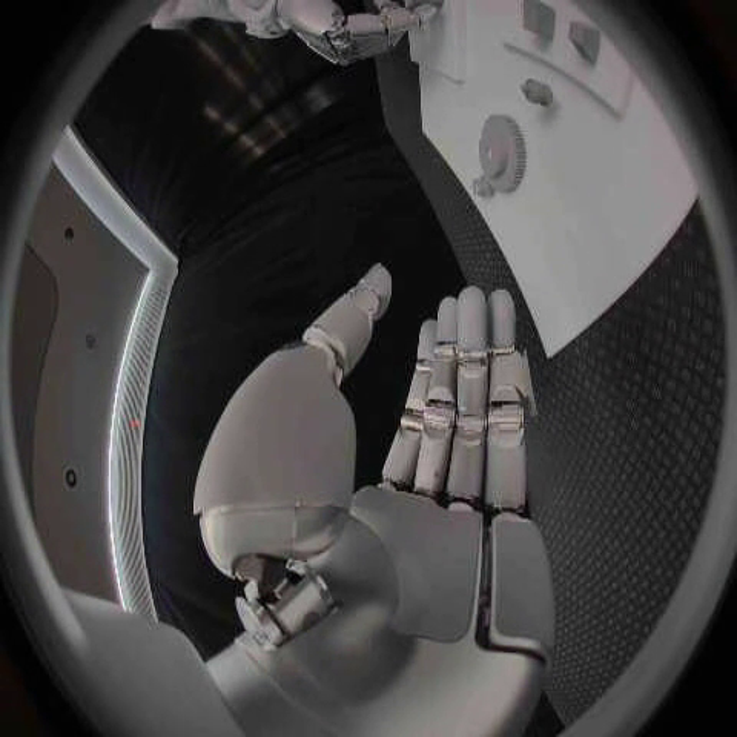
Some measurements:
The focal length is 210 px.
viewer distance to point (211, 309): 1013 mm
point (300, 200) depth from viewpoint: 1160 mm
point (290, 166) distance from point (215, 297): 933 mm
